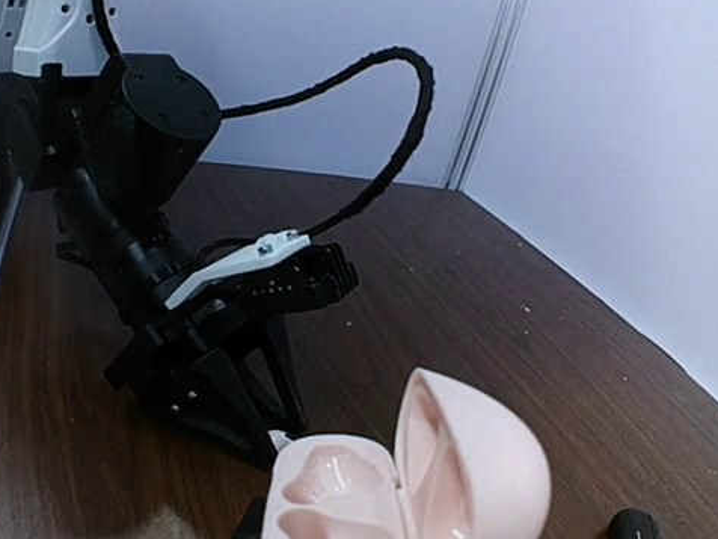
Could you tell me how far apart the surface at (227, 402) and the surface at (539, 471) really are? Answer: 21 cm
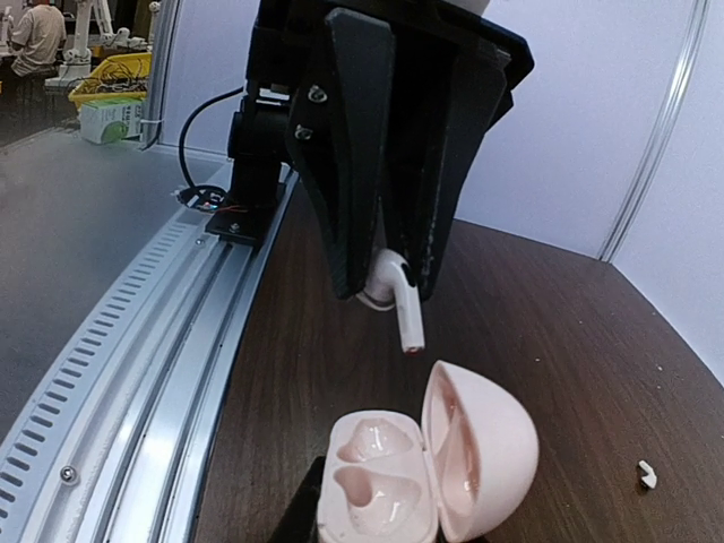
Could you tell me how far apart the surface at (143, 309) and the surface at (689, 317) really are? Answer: 84 cm
